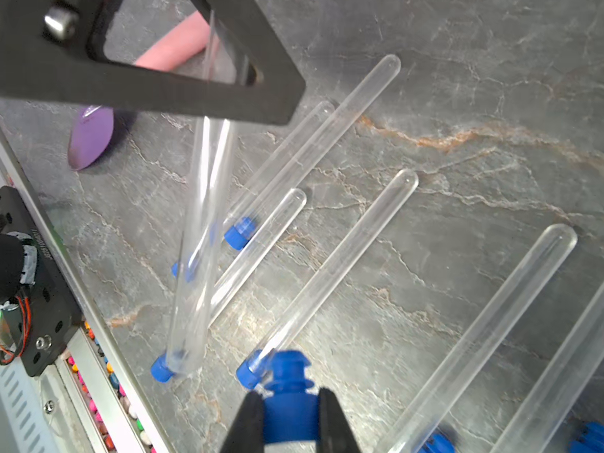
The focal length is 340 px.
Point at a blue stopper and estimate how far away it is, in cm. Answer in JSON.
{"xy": [288, 408], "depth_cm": 8.4}
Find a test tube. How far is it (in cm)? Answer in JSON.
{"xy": [544, 410], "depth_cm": 16.3}
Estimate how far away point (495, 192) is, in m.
0.190
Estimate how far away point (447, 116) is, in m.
0.209
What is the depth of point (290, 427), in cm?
8.3
